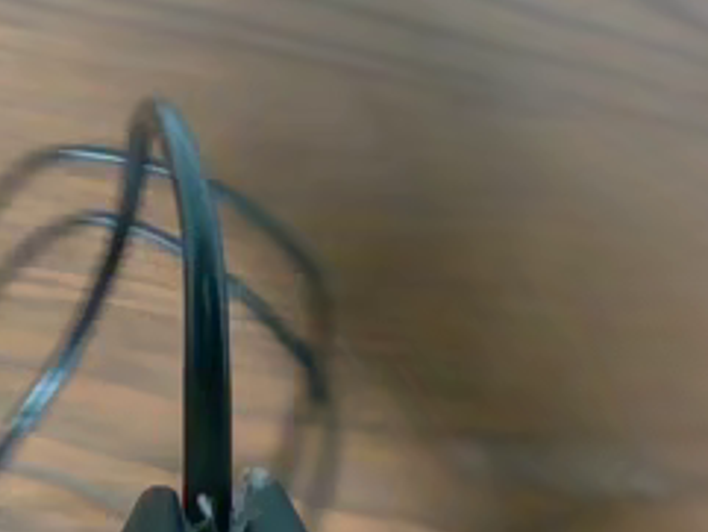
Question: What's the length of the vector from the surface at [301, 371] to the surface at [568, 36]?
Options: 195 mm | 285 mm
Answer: 195 mm

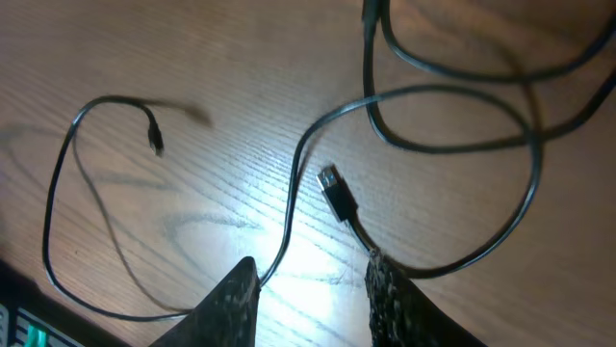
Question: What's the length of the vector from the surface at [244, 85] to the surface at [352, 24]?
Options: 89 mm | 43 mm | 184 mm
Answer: 89 mm

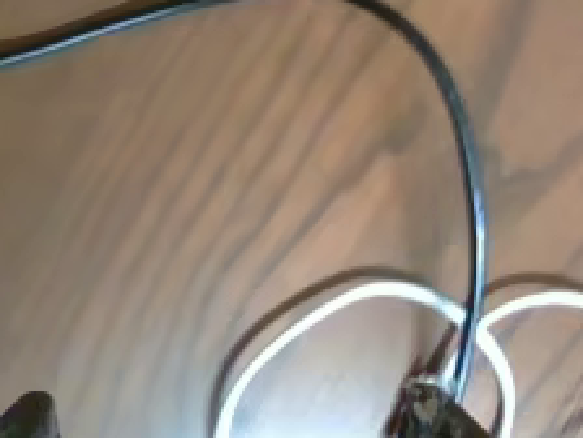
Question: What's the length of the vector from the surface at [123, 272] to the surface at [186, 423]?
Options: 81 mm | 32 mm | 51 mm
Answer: 51 mm

